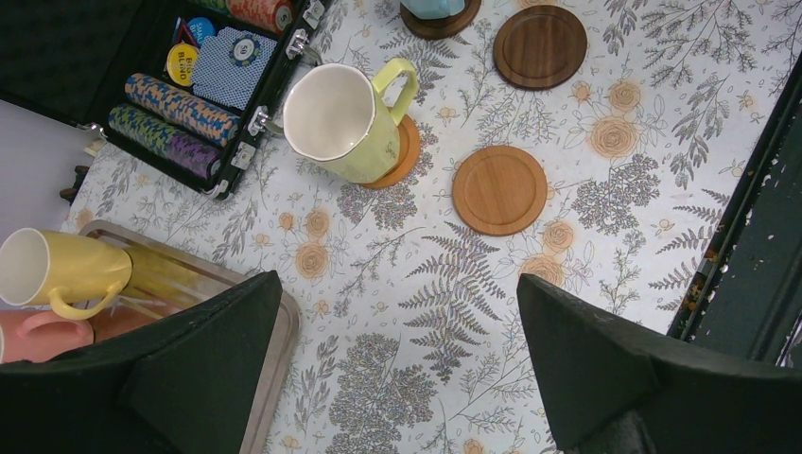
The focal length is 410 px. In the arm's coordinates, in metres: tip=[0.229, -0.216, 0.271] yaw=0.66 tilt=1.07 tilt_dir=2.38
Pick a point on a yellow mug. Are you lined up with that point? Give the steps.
Yellow mug: pixel (62, 269)
Where the gripper would land if it went straight down: (471, 296)
Offset right in the image ≈ -0.413 m
Offset up in the image ≈ 0.029 m
Image right, in the arm's axes = (cos(yaw), sin(yaw)) = (cos(0.66), sin(0.66)) = (0.790, 0.613)
Image up, in the arm's axes = (-sin(yaw), cos(yaw)) = (-0.613, 0.790)
Move = offset right × image right + offset up × image up = -0.413 × (0.790, 0.613) + 0.029 × (-0.613, 0.790) = (-0.344, -0.230) m
Goal = tip + move = (0.229, -0.216) + (-0.344, -0.230) = (-0.115, -0.446) m
Length of the move = √((-0.344)² + (-0.230)²) = 0.414 m
Lined up (within 0.02 m)? 0.414 ≥ 0.02, so no
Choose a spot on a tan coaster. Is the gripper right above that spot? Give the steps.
Tan coaster: pixel (499, 182)
Where the gripper would land if it went straight down: (471, 296)
Offset right in the image ≈ 0.032 m
Offset up in the image ≈ 0.109 m
Image right, in the arm's axes = (cos(yaw), sin(yaw)) = (cos(0.66), sin(0.66)) = (0.790, 0.613)
Image up, in the arm's axes = (-sin(yaw), cos(yaw)) = (-0.613, 0.790)
Move = offset right × image right + offset up × image up = 0.032 × (0.790, 0.613) + 0.109 × (-0.613, 0.790) = (-0.042, 0.106) m
Goal = tip + move = (0.229, -0.216) + (-0.042, 0.106) = (0.187, -0.110) m
Length of the move = √((-0.042)² + 0.106²) = 0.114 m
Lined up (within 0.02 m)? 0.114 ≥ 0.02, so no
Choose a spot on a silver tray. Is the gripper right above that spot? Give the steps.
Silver tray: pixel (179, 279)
Where the gripper would land if it went straight down: (471, 296)
Offset right in the image ≈ -0.349 m
Offset up in the image ≈ 0.023 m
Image right, in the arm's axes = (cos(yaw), sin(yaw)) = (cos(0.66), sin(0.66)) = (0.790, 0.613)
Image up, in the arm's axes = (-sin(yaw), cos(yaw)) = (-0.613, 0.790)
Move = offset right × image right + offset up × image up = -0.349 × (0.790, 0.613) + 0.023 × (-0.613, 0.790) = (-0.290, -0.196) m
Goal = tip + move = (0.229, -0.216) + (-0.290, -0.196) = (-0.061, -0.412) m
Length of the move = √((-0.290)² + (-0.196)²) = 0.350 m
Lined up (within 0.02 m)? 0.350 ≥ 0.02, so no
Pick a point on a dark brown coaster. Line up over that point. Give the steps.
Dark brown coaster: pixel (541, 38)
Where the gripper would land if it went straight down: (471, 296)
Offset right in the image ≈ 0.079 m
Offset up in the image ≈ 0.254 m
Image right, in the arm's axes = (cos(yaw), sin(yaw)) = (cos(0.66), sin(0.66)) = (0.790, 0.613)
Image up, in the arm's axes = (-sin(yaw), cos(yaw)) = (-0.613, 0.790)
Move = offset right × image right + offset up × image up = 0.079 × (0.790, 0.613) + 0.254 × (-0.613, 0.790) = (-0.093, 0.249) m
Goal = tip + move = (0.229, -0.216) + (-0.093, 0.249) = (0.136, 0.033) m
Length of the move = √((-0.093)² + 0.249²) = 0.266 m
Lined up before moving (within 0.02 m)? 0.266 ≥ 0.02, so no
